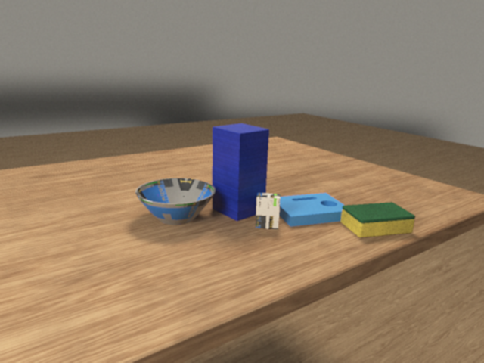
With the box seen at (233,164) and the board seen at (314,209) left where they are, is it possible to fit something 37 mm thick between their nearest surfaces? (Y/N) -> N.
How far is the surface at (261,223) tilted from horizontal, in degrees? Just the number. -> 90
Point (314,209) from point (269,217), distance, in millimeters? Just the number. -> 92
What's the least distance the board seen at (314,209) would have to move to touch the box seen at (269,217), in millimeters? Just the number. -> 17
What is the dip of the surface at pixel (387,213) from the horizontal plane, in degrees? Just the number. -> 0
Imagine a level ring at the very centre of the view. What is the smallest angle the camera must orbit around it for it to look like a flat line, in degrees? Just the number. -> 18
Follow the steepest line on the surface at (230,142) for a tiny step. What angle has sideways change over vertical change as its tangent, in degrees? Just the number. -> 0
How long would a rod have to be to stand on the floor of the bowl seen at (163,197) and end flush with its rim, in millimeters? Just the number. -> 47
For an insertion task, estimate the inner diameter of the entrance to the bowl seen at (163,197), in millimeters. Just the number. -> 123
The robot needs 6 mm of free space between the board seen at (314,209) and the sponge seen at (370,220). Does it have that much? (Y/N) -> N.
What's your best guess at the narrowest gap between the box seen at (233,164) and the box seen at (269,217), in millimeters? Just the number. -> 25
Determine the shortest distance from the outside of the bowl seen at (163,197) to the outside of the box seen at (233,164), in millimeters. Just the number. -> 6
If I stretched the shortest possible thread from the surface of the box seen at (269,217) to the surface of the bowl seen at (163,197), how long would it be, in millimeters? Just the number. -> 69
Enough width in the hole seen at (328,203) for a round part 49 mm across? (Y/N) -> N.
